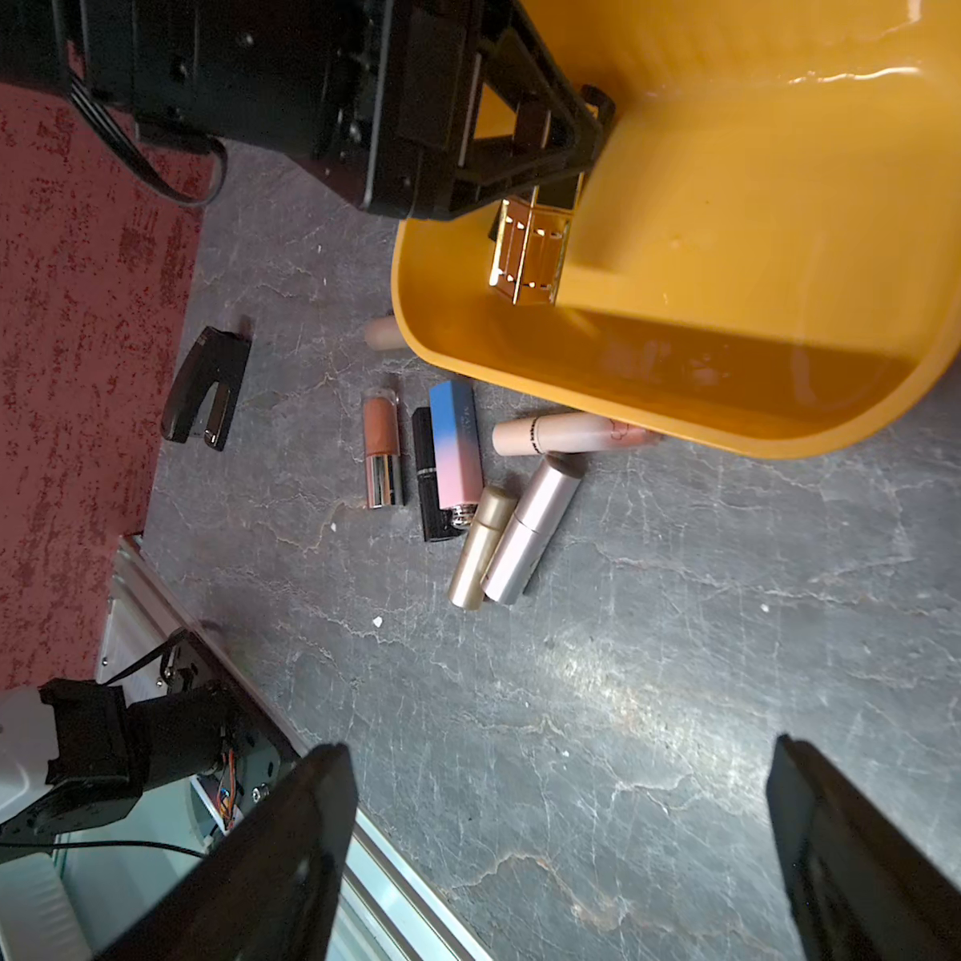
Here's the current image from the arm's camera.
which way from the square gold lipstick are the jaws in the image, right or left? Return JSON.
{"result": "right"}
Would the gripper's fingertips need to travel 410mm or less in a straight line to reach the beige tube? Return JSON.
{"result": true}
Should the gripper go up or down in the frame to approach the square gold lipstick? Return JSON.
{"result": "up"}
